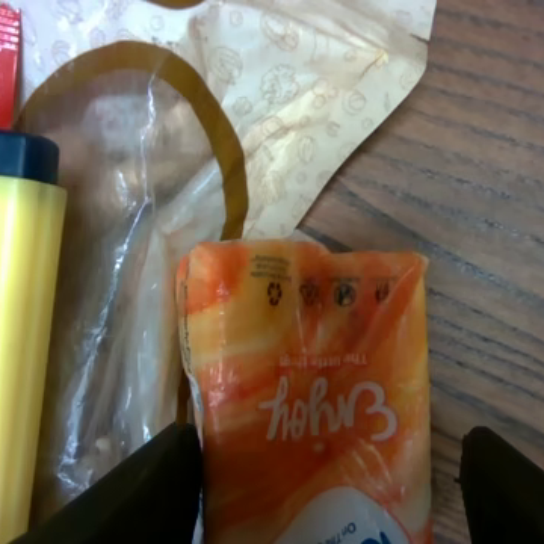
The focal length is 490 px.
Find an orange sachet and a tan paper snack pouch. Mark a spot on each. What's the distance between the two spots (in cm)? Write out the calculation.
Orange sachet: at (304, 319), depth ≈ 8.7 cm
Tan paper snack pouch: at (207, 103), depth ≈ 9.8 cm
Difference across the image ≈ 4.7 cm
Depth difference = 9.8 − 8.7 = 1.1 cm
Distance = √(difference across the image² + depth difference²) = √(4.7² + 1.1²) = 4.8 cm
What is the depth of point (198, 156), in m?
0.102
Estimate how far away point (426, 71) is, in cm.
13.1
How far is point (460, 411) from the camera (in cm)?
12.5
